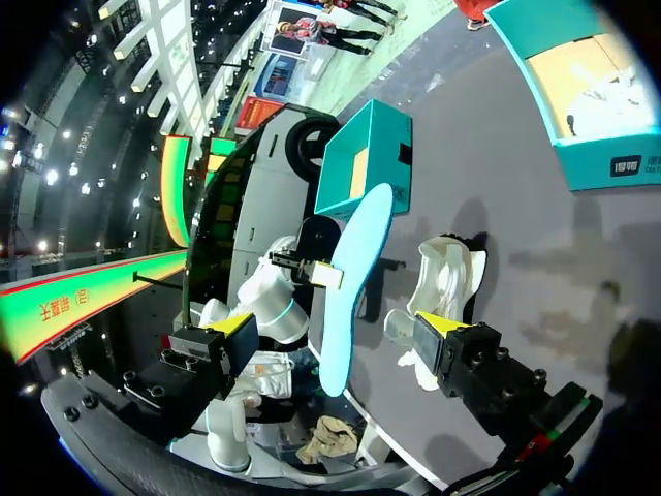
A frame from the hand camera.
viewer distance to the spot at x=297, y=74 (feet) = 17
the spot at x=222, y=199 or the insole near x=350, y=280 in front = insole near x=350, y=280
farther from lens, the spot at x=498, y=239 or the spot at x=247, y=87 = spot at x=247, y=87
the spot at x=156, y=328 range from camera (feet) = 15
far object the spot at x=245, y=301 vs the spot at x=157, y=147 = spot at x=157, y=147
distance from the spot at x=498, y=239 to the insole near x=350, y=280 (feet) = 1
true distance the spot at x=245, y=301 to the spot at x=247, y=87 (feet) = 26
